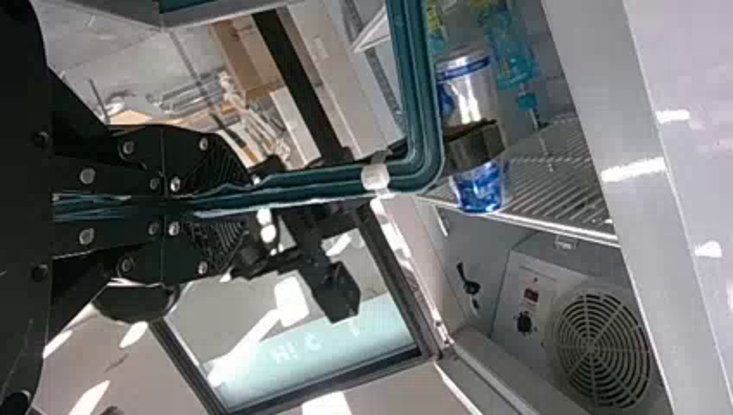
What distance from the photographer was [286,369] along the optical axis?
0.866 m

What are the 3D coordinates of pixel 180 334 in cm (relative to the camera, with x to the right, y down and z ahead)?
(-43.4, 30.1, 86.9)

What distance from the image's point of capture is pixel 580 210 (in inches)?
14.72

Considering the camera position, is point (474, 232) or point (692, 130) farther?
point (474, 232)

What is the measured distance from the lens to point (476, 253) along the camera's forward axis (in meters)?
0.764

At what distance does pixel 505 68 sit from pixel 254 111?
47.5 cm

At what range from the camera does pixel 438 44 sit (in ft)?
1.762

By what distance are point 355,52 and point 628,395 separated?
0.660 metres

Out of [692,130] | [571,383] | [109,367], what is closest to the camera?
[692,130]

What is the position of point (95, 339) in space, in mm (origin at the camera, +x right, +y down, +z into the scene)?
(-820, 407, 1125)

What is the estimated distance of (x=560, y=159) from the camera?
556 millimetres

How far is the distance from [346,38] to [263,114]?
8.89 inches

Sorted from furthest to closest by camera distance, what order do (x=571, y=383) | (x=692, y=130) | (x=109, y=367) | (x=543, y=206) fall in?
(x=109, y=367) > (x=571, y=383) > (x=543, y=206) > (x=692, y=130)

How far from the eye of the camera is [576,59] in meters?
0.196

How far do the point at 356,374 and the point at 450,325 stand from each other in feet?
0.758

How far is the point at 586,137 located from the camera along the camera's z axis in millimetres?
213

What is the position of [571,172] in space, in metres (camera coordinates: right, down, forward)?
(0.269, -0.044, 0.490)

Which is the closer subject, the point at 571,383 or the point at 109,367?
the point at 571,383

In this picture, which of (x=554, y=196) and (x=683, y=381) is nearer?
(x=683, y=381)

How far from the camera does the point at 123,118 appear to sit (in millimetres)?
761

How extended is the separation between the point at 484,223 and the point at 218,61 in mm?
625

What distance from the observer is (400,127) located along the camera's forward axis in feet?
2.260

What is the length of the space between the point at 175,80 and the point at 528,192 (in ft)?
2.273
